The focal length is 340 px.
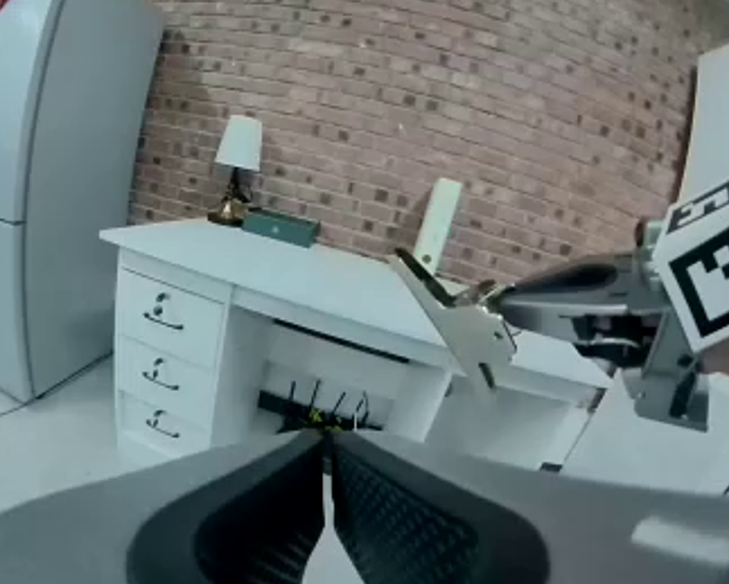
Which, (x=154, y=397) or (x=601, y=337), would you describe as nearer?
(x=601, y=337)

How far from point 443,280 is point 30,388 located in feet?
5.06

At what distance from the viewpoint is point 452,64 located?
105.3 centimetres

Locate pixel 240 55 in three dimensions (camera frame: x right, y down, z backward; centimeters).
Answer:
(-45.3, -89.7, -106.0)

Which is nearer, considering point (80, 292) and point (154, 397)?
point (154, 397)

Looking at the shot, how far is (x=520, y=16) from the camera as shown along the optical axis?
989mm

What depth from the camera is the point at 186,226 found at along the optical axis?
3.118 feet

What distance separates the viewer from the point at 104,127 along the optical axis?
894 millimetres

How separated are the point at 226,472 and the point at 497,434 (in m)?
0.95

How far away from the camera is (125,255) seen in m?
0.72

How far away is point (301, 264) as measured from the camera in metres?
0.91

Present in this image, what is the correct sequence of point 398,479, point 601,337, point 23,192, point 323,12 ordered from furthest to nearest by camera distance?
1. point 323,12
2. point 23,192
3. point 601,337
4. point 398,479

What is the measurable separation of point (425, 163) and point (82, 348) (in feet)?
4.97

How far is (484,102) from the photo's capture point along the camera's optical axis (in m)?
1.09

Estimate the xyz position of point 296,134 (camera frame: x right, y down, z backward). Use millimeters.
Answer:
(-238, -574, -1139)

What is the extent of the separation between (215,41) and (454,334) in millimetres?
1418

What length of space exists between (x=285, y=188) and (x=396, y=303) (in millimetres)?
658

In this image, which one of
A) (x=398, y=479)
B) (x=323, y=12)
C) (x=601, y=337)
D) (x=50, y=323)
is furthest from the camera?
(x=323, y=12)

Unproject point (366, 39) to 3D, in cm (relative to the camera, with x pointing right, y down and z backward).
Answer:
(2.7, -90.1, -103.9)

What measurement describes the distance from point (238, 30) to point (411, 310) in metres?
1.21

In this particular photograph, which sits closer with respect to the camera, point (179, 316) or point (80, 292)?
point (179, 316)

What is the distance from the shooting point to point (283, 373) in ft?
4.36

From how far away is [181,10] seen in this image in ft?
3.29
